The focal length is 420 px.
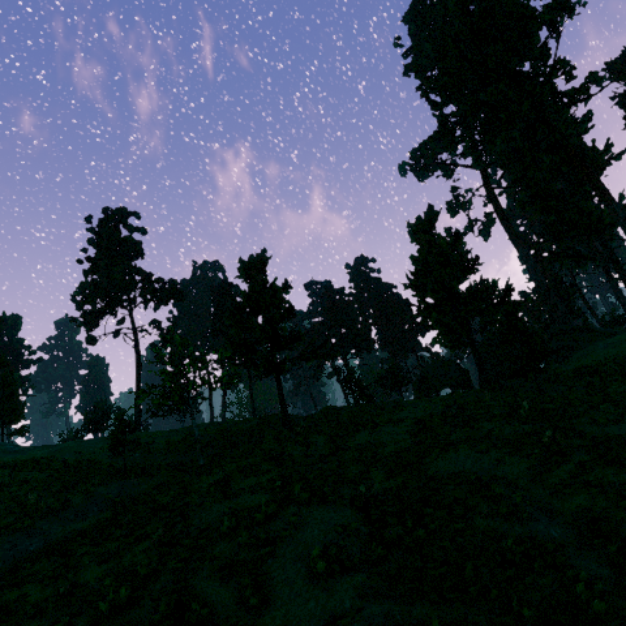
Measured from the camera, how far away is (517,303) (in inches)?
1193

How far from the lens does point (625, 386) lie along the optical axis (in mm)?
22469

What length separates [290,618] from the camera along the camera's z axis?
931 cm

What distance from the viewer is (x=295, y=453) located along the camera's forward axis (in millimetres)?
18888

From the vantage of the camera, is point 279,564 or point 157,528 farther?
point 157,528

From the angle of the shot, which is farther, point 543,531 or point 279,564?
point 279,564

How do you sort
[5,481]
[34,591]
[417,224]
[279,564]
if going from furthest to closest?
1. [417,224]
2. [5,481]
3. [34,591]
4. [279,564]

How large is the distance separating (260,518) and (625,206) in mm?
64175

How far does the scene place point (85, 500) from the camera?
19658mm

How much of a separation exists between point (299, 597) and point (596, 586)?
237 inches

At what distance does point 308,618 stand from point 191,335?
6994cm

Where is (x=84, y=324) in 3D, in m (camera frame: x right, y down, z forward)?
(-27.64, 1.09, 54.28)

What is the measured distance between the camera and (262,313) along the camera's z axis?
30.7m

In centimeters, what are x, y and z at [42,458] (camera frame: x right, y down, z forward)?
(-1928, 1030, 3299)

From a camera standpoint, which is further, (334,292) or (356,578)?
(334,292)

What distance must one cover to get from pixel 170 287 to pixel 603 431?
54.2 meters

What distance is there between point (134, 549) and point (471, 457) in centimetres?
1116

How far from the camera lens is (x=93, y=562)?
542 inches

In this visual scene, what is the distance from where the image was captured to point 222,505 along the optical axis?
48.6 ft

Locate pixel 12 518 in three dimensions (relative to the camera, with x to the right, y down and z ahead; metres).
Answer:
(-13.19, 9.00, 20.62)

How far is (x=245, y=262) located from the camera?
107 ft

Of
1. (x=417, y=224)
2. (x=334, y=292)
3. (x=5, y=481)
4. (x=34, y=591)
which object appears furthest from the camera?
(x=334, y=292)

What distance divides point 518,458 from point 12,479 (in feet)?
94.4
